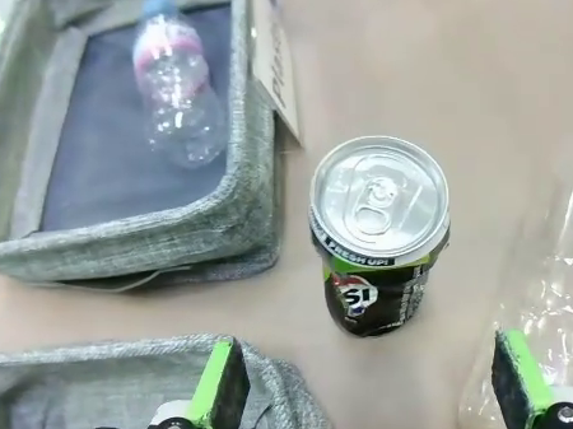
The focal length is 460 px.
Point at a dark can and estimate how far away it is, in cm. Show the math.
Pixel: (378, 190)
Edge pixels: (312, 236), (447, 236)
Size in pixels = 447 - 312 = 135 px
Physical size ≈ 5.1 cm
Distance from the camera = focal length × physical size / size in pixels = 460 × 5.1 / 135 = 17.4 cm
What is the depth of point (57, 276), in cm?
24.4
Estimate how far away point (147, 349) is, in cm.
19.3
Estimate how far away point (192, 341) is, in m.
0.19
